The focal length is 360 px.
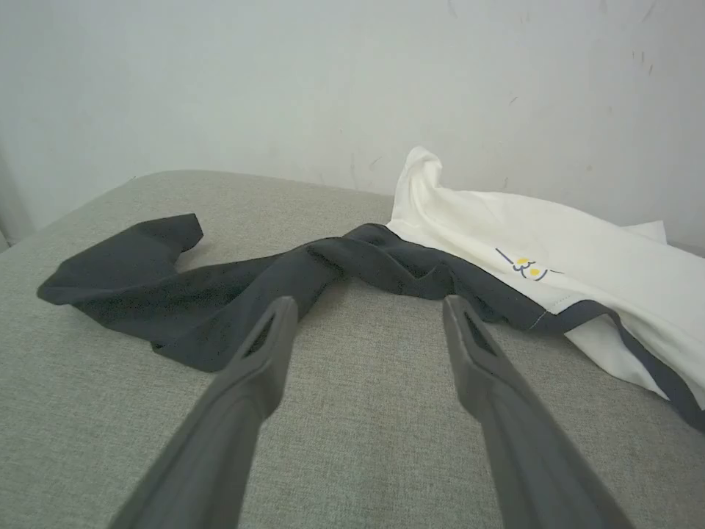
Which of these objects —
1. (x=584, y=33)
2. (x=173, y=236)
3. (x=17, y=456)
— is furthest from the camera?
(x=584, y=33)

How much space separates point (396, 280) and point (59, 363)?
0.22 meters

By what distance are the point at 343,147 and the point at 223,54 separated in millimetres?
230

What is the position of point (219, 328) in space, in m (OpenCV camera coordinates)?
(-0.081, 0.039, 0.229)

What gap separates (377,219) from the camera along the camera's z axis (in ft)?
1.29

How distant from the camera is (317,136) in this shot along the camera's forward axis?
613 millimetres

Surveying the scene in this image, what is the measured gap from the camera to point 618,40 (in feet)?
1.47

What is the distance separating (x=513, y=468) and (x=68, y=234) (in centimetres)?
42.4

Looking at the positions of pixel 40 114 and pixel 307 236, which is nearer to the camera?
pixel 307 236

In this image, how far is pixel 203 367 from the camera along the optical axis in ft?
0.73

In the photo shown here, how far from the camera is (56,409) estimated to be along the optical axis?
205 mm

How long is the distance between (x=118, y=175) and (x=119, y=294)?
0.63 metres

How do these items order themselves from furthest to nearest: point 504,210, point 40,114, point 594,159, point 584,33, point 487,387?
1. point 40,114
2. point 594,159
3. point 584,33
4. point 504,210
5. point 487,387

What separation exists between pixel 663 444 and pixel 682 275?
0.15 metres

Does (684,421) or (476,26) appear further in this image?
(476,26)

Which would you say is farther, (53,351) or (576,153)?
(576,153)

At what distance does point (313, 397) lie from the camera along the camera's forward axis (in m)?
0.21

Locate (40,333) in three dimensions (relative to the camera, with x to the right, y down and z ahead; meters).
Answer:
(-0.203, 0.045, 0.245)

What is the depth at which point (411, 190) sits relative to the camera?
1.191 ft

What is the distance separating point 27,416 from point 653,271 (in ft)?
1.42

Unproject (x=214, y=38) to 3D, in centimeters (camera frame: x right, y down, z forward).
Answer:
(-21.1, -34.4, 55.2)

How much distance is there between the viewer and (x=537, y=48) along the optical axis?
1.555 ft

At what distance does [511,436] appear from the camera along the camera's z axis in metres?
0.06
